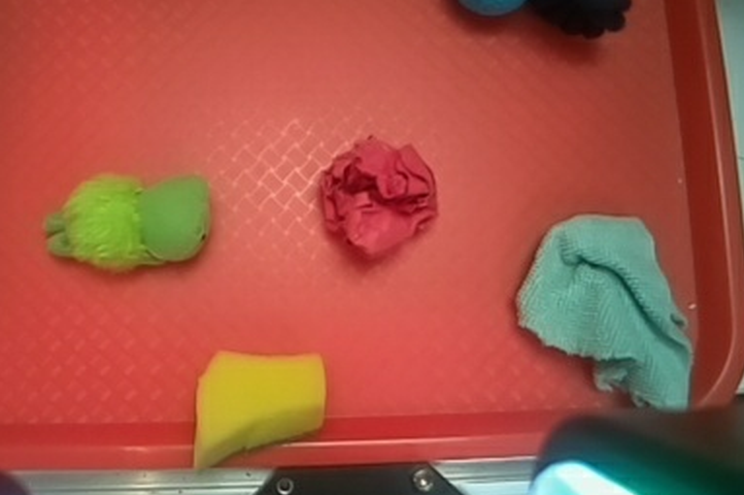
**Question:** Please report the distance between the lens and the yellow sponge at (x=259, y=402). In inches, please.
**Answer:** Approx. 10.7 in

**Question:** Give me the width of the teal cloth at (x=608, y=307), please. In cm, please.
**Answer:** Approx. 7.1 cm

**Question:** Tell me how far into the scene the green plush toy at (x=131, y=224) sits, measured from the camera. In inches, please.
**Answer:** Approx. 10.9 in

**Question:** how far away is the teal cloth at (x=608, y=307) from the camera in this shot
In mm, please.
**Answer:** Approx. 277 mm

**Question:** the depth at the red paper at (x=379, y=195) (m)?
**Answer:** Approx. 0.262 m

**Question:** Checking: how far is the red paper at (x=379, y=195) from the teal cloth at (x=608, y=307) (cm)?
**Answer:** Approx. 11.4 cm

